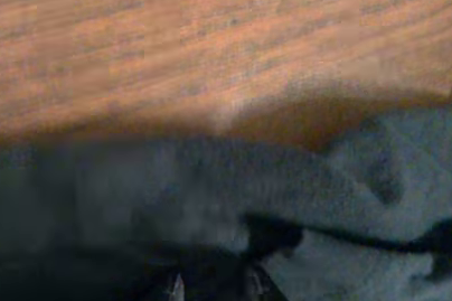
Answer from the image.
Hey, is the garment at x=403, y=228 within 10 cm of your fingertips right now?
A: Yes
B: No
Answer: A
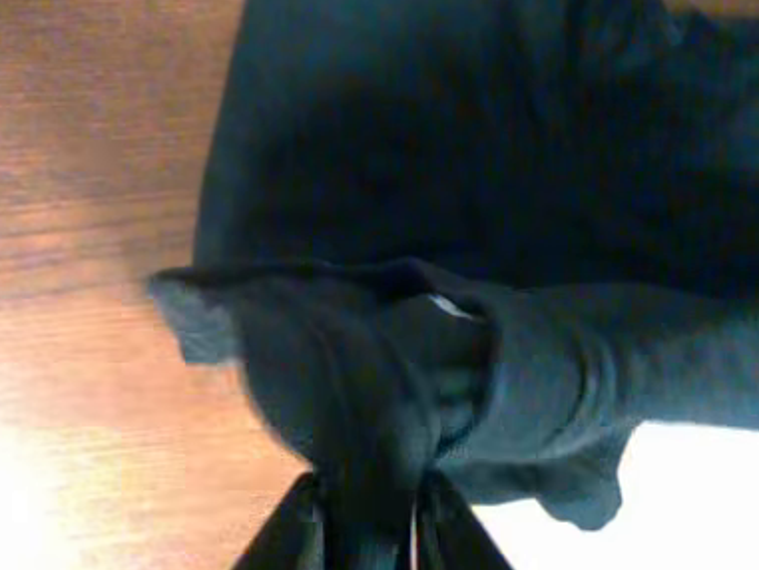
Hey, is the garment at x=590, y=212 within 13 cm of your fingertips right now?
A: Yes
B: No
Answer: B
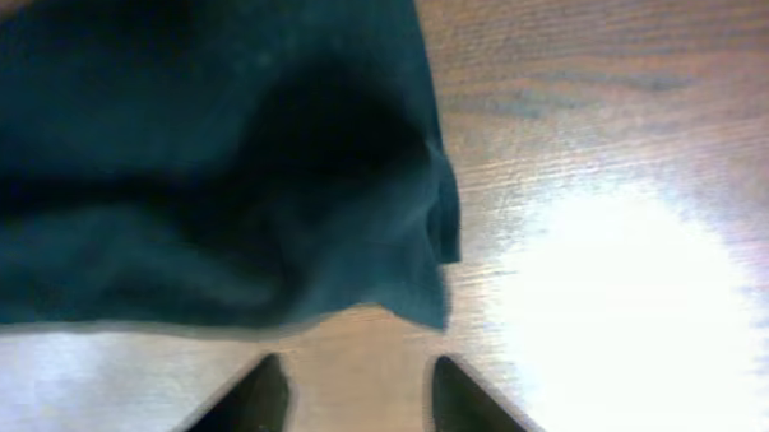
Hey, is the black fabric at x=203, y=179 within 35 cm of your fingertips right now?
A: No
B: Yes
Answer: B
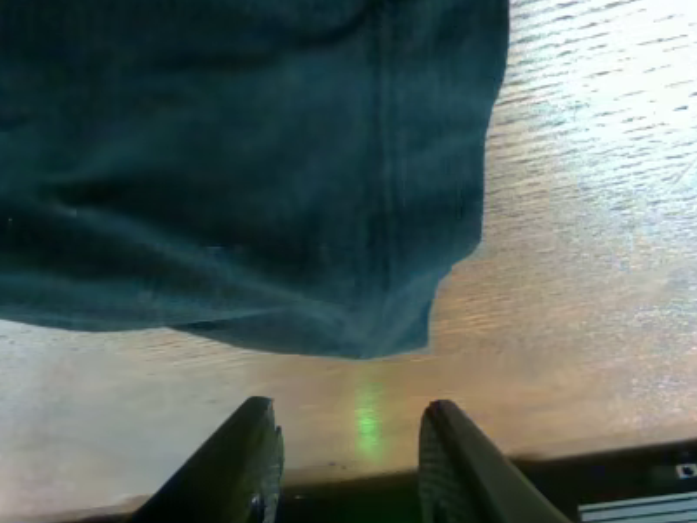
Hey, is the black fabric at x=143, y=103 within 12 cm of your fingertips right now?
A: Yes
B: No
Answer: A
